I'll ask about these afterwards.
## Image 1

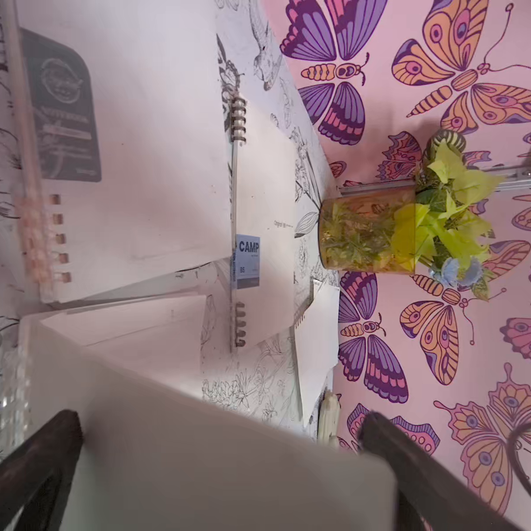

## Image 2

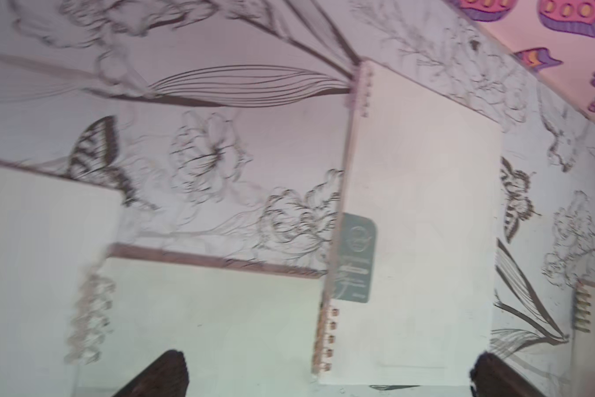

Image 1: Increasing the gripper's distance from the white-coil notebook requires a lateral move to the right.
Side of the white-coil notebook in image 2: right.
